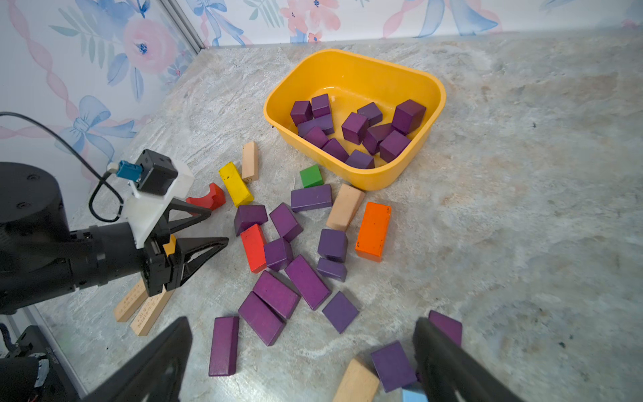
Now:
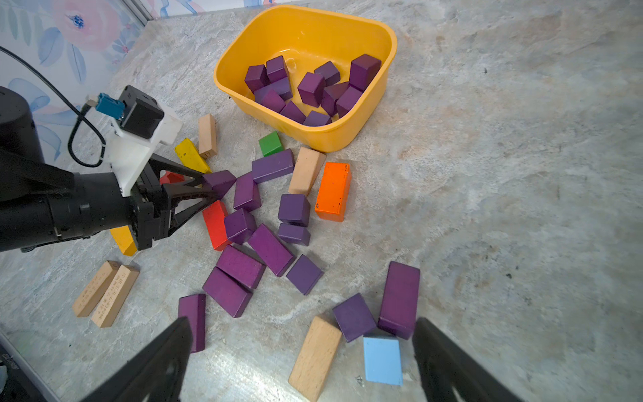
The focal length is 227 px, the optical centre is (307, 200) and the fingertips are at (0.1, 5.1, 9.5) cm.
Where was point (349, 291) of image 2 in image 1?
[385, 336]
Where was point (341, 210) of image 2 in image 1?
[381, 252]
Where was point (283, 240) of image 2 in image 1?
[320, 273]
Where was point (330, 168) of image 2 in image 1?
[371, 208]
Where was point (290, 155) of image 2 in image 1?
[329, 191]
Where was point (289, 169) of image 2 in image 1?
[328, 203]
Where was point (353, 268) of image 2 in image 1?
[391, 311]
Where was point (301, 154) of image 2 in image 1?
[342, 190]
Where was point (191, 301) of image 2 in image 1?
[227, 323]
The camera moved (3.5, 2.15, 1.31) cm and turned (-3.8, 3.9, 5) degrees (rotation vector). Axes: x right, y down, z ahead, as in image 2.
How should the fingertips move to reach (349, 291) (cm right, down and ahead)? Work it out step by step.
Match in image 1: (385, 336)
Lens distortion: small
Corrected for the turn = (385, 336) rotated by (3.8, -3.9, -5) degrees = (376, 308)
Shift in x = 376 - 349 = 27 px
Pixels from centre = 376 - 307 = 69 px
Depth = (focal length * move right - pixels from centre * move ahead) / shift = (227 * 3.5 - 69 * 1.31) / 27 = (794.5 - 90.39) / 27 = 704.11 / 27 = 26.1 cm
Right of the camera ~ 4.8 cm
Down from the camera ~ 9.8 cm
Offset = (right, down, depth) - fingertips = (4.8, 9.8, 26.1) - (0.1, 5.1, 9.5) = (4.7, 4.7, 16.6) cm
Is that point where the fingertips would close? no
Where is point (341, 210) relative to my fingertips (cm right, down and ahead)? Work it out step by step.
Match in image 1: (381, 252)
Lens distortion: small
Corrected for the turn = (381, 252) rotated by (3.8, -3.9, -5) degrees = (367, 230)
Shift in x = 367 - 341 = 26 px
Pixels from centre = 367 - 307 = 60 px
Depth = (focal length * move right - pixels from centre * move ahead) / shift = (227 * 3.5 - 60 * 1.31) / 26 = (794.5 - 78.6) / 26 = 715.9 / 26 = 27.5 cm
Right of the camera = (x - centre x) * depth / focal length = (341 - 307) * 27.5 / 227 = 4.1 cm
Down from the camera = (y - centre y) * depth / focal length = (210 - 200) * 27.5 / 227 = 1.2 cm
Offset = (right, down, depth) - fingertips = (4.1, 1.2, 27.5) - (0.1, 5.1, 9.5) = (4.0, -3.9, 18.0) cm
Is that point where the fingertips would close? no
